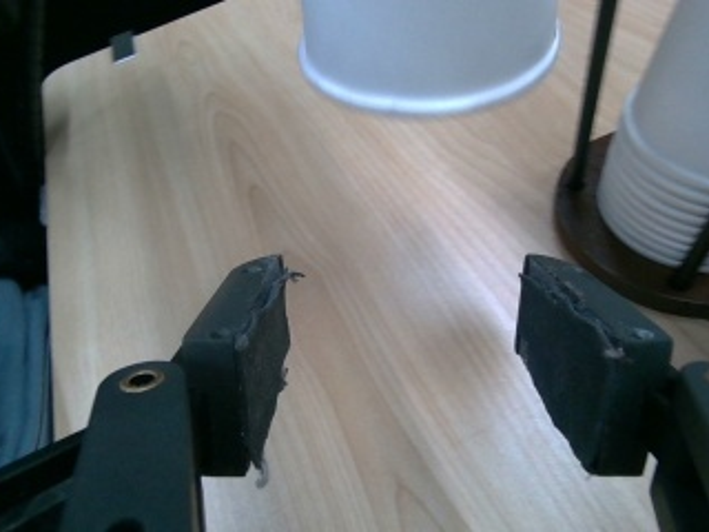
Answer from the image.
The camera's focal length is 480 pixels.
- need distance the spot at (x=89, y=193) to the spot at (x=563, y=109)
Use cm. Digits only.
= 29.6
- need distance the spot at (x=457, y=335) to the spot at (x=271, y=353)
Use cm. Digits only.
= 12.9
- need distance the spot at (x=459, y=384) to the spot at (x=586, y=171)
Use cm. Digits only.
= 12.1
- Which is closer to where the photo was taken from, the spot at (x=89, y=193) or the spot at (x=459, y=384)?
= spot at (x=459, y=384)
- Pick the farther one: the spot at (x=586, y=171) or the spot at (x=563, y=109).
= spot at (x=563, y=109)
- What's the distance to the spot at (x=271, y=353) from the camera position? Use cm. Digits only.
= 9.0
- What is the depth value of the spot at (x=457, y=335)? Use cm. Digits only.
= 20.4
